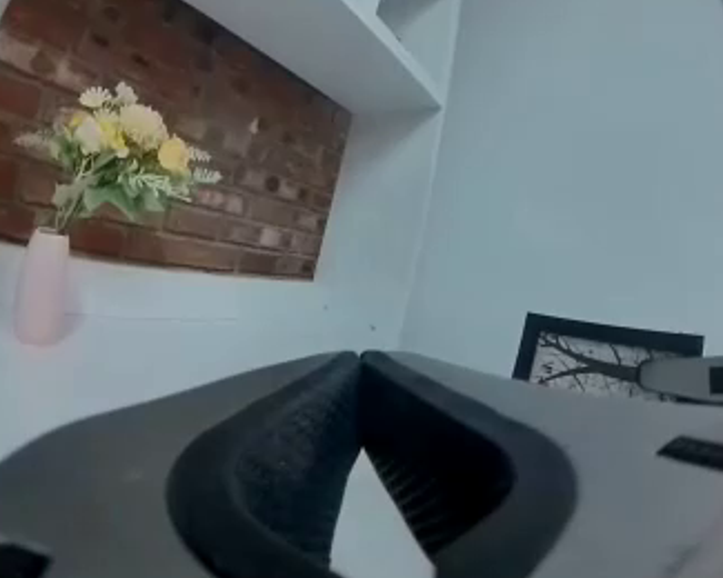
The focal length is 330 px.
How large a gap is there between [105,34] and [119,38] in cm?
2.3

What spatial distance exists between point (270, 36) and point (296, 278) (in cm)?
57.8

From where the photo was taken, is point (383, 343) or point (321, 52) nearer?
point (321, 52)

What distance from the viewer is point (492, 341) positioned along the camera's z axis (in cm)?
87.8

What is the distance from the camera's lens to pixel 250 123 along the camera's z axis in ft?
1.985

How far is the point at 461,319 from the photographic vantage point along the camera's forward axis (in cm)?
92.4

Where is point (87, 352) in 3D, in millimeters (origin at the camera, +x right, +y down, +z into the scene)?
(-300, 90, 327)

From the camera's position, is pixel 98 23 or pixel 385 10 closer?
pixel 98 23

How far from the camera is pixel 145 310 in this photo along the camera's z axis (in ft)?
1.561

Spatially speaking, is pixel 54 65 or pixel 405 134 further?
pixel 405 134

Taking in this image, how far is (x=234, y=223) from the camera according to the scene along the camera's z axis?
0.661 m

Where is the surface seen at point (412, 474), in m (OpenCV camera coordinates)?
(0.014, 0.054, 0.097)

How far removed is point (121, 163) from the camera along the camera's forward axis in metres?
0.291

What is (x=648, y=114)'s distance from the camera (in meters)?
0.613

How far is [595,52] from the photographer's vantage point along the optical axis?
2.160 ft

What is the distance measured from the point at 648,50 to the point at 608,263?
23.41 inches

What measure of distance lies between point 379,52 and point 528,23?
0.729 meters

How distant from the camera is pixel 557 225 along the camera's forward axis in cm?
77.5

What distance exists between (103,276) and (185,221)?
0.203 metres

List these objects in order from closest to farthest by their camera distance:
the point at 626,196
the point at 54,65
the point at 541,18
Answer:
1. the point at 54,65
2. the point at 626,196
3. the point at 541,18

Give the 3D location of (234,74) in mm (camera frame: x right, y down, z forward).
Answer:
(-254, -405, 533)

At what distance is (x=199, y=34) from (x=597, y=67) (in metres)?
0.995

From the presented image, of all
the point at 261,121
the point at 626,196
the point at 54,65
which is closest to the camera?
the point at 54,65
